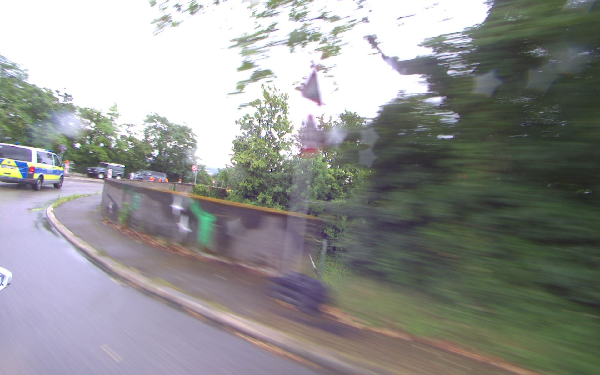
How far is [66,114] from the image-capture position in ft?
123

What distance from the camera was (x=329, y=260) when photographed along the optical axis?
1256 inches

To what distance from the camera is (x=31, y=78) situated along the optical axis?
38340mm

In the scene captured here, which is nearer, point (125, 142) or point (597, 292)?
point (597, 292)

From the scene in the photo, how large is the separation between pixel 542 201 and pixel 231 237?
15.8ft

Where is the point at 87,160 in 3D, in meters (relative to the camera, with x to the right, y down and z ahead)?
(-26.59, -4.28, 38.44)

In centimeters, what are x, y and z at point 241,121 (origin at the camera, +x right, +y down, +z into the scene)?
(-690, -828, 3575)

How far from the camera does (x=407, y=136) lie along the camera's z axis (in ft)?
15.3

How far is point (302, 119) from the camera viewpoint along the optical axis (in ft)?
13.2

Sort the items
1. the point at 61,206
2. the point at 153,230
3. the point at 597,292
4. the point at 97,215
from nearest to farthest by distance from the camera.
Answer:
the point at 597,292 → the point at 153,230 → the point at 97,215 → the point at 61,206

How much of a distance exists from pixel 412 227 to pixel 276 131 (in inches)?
1288

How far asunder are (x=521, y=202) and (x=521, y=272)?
0.88 metres

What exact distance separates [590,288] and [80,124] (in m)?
49.4

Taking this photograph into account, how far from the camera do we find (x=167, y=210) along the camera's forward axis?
6.61 metres

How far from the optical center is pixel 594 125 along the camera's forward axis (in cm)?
337

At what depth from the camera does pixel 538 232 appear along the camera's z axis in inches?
161

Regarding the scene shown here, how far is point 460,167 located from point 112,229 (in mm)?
7823

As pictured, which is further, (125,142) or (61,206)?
(125,142)

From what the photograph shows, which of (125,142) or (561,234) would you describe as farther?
(125,142)

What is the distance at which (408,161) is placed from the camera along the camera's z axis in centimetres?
497

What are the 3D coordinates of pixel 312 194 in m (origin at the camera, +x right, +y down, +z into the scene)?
(1.03, -0.15, 28.60)

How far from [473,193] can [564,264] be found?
146 cm

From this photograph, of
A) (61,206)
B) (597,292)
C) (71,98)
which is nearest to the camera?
(597,292)
